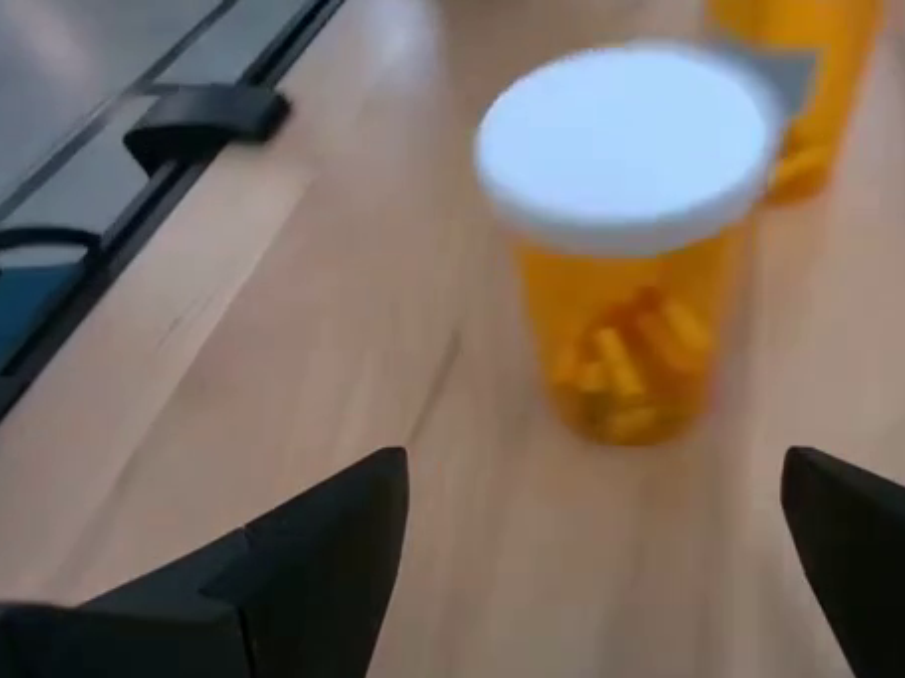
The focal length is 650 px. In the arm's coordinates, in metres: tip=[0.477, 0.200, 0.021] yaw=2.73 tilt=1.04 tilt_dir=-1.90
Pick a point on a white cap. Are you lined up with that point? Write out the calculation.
White cap: pixel (629, 138)
Spot straight below the gripper: (604, 529)
Error right in the picture ≈ 0.010 m
Error up in the picture ≈ 0.033 m
Picture right, in the arm's axes = (cos(yaw), sin(yaw)) = (cos(2.73), sin(2.73)) = (-0.916, 0.400)
Picture up, in the arm's axes = (-sin(yaw), cos(yaw)) = (-0.400, -0.916)
Move = error right × picture right + error up × picture up = 0.010 × (-0.916, 0.400) + 0.033 × (-0.400, -0.916) = (-0.022, -0.026) m
Goal = tip + move = (0.477, 0.200) + (-0.022, -0.026) = (0.455, 0.174) m
Distance to move = √((-0.022)² + (-0.026)²) = 0.034 m
Lined up (within 0.02 m)? 0.034 ≥ 0.02, so no
